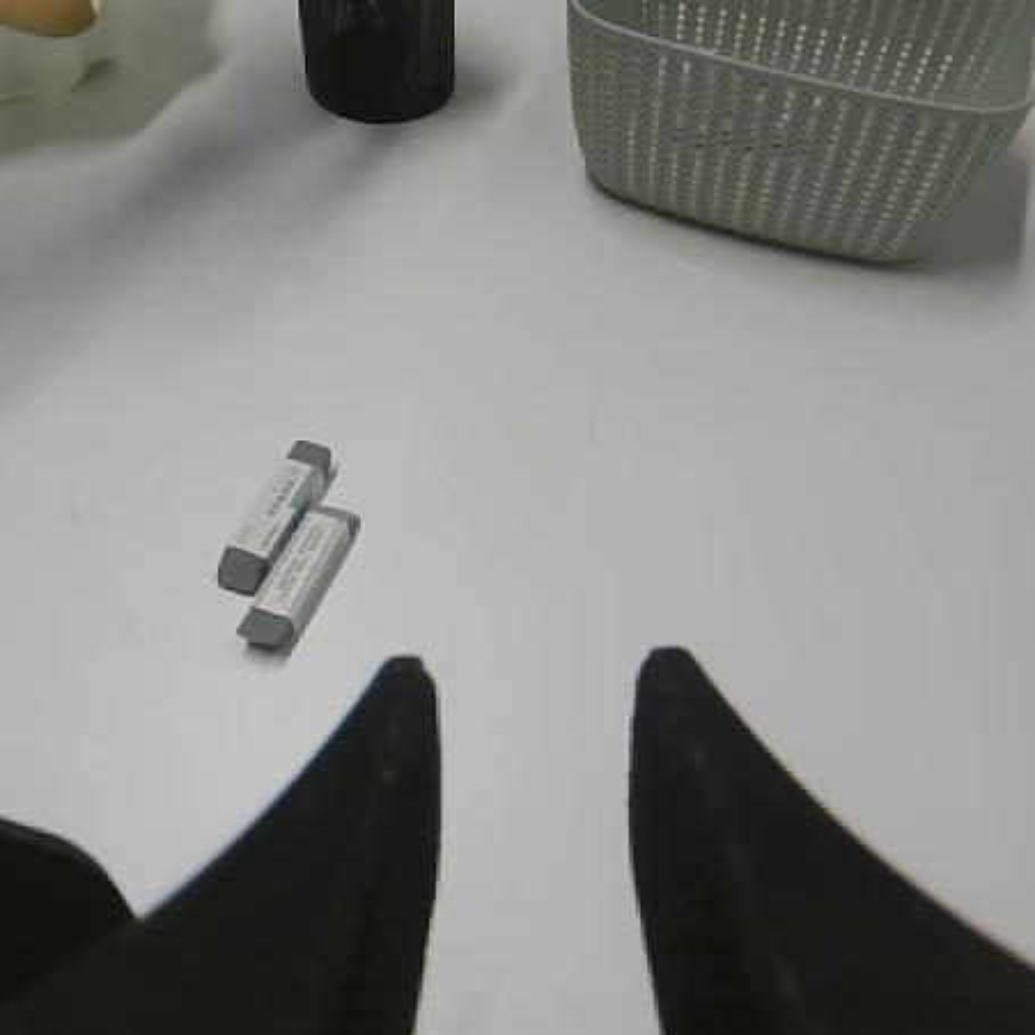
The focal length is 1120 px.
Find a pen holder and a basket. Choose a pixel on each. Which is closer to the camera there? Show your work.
Pen holder: pixel (377, 56), depth ≈ 52.3 cm
Basket: pixel (811, 125), depth ≈ 44.0 cm
Depths: 44.0 < 52.3
Answer: basket
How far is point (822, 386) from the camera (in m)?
0.45
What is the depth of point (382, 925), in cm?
8.2
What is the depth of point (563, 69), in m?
0.57
